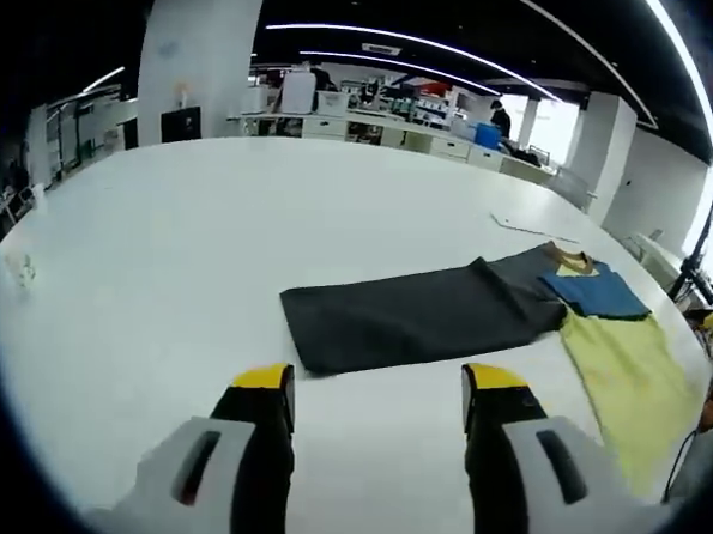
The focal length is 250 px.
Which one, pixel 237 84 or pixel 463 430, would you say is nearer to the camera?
pixel 463 430

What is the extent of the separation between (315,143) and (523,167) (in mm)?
2516

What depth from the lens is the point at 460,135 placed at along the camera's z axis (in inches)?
97.40

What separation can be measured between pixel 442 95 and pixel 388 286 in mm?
6894

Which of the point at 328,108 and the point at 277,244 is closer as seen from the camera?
the point at 277,244

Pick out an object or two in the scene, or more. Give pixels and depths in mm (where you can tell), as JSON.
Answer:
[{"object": "blue panel", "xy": [598, 292]}, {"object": "dark grey sleeve", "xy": [417, 315], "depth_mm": 220}, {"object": "white table", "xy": [161, 291], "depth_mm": 199}, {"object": "garment", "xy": [621, 364]}]

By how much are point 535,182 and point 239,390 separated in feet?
10.50

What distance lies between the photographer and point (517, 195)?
66.5 centimetres

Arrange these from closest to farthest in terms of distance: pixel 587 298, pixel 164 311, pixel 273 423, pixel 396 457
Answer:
pixel 273 423, pixel 396 457, pixel 164 311, pixel 587 298

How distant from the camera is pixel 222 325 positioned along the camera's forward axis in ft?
0.61

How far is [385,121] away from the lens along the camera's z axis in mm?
2340

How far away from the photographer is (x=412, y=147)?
2.54 metres

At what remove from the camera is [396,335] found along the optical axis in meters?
0.20

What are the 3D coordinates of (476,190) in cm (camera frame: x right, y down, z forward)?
(31.8, -20.3, 60.0)

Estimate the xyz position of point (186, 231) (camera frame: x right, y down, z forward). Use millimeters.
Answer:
(-234, -46, 287)

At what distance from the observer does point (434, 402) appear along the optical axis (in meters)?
0.15

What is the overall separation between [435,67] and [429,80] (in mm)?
478

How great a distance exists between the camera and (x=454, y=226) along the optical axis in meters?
0.39
